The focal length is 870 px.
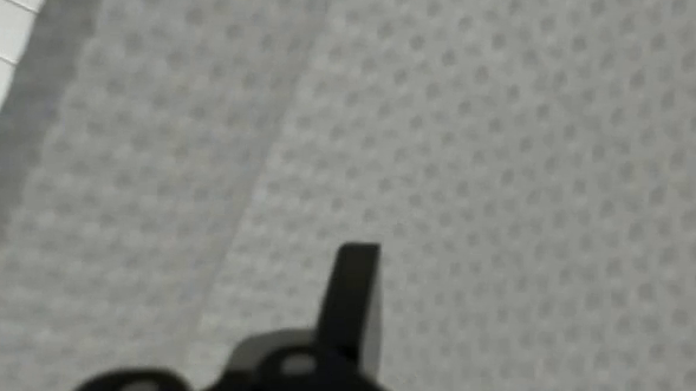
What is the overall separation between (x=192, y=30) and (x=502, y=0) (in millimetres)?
73

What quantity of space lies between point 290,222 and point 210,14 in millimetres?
62

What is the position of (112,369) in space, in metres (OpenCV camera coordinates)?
(-0.054, 0.040, 0.211)

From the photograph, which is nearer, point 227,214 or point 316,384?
point 316,384

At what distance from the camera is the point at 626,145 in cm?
19.2

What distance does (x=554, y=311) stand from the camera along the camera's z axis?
0.664 feet

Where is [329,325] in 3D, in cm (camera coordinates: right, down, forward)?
(-0.2, 1.9, 12.7)

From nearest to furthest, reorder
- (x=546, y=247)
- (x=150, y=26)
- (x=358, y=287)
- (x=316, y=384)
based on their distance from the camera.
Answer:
(x=316, y=384) → (x=358, y=287) → (x=150, y=26) → (x=546, y=247)

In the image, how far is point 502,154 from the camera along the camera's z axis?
0.679 feet

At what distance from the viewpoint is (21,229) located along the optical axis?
0.180 meters

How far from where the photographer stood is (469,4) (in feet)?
0.672

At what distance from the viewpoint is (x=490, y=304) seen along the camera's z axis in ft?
0.693

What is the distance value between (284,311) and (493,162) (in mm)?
67

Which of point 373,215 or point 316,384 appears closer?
point 316,384

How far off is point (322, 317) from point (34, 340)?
0.302ft

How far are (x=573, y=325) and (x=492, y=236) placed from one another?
29 mm

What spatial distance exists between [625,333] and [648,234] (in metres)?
0.023

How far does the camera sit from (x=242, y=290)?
0.227 metres

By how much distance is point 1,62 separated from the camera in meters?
1.161

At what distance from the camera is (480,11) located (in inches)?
8.05

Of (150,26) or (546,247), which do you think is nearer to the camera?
(150,26)

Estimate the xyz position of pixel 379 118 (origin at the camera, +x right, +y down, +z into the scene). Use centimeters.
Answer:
(0.8, -1.9, 21.5)

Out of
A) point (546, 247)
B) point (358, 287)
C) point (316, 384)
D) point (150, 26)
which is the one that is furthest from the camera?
point (546, 247)
